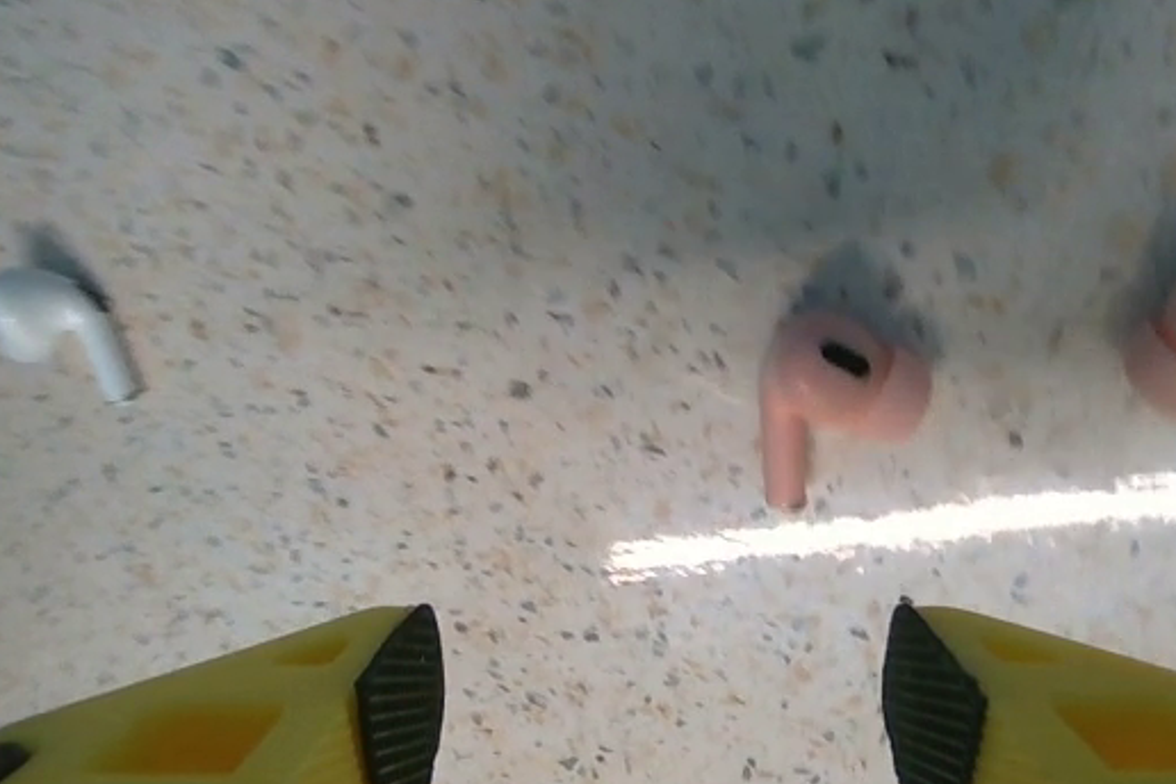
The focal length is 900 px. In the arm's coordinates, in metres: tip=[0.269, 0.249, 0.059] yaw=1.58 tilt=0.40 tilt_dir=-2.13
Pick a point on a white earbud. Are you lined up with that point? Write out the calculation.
White earbud: at (55, 322)
Spot straight below the gripper: (763, 479)
Error right in the picture ≈ -0.138 m
Error up in the picture ≈ 0.016 m
Picture right, in the arm's axes = (cos(yaw), sin(yaw)) = (cos(1.58), sin(1.58)) = (-0.009, 1.000)
Picture up, in the arm's axes = (-sin(yaw), cos(yaw)) = (-1.000, -0.009)
Move = error right × picture right + error up × picture up = -0.138 × (-0.009, 1.000) + 0.016 × (-1.000, -0.009) = (-0.015, -0.138) m
New position = tip + move = (0.269, 0.249) + (-0.015, -0.138) = (0.254, 0.111) m
Distance to move = √((-0.015)² + (-0.138)²) = 0.139 m
Lined up (within 0.02 m)? 0.139 ≥ 0.02, so no
